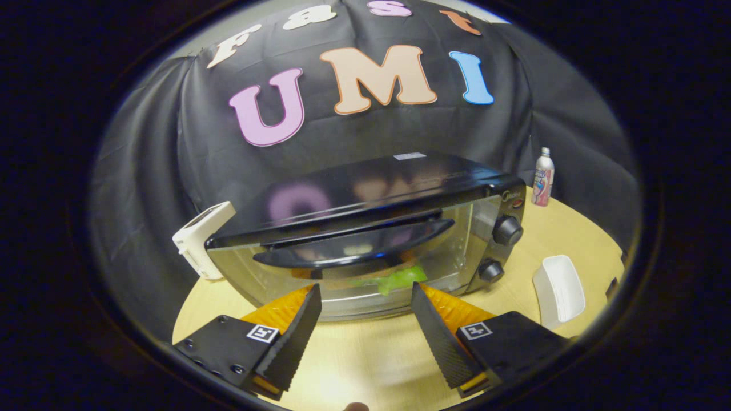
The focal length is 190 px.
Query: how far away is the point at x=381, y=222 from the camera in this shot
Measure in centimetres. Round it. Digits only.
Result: 13
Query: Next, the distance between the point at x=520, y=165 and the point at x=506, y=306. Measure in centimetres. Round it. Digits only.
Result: 85
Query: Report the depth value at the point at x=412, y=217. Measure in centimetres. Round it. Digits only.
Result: 13
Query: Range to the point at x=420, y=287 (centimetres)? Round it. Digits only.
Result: 13
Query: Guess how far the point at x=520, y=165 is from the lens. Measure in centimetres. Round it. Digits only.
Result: 67
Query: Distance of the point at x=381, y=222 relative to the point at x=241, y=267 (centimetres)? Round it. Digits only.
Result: 15
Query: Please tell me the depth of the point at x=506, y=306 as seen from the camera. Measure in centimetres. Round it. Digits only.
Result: 18
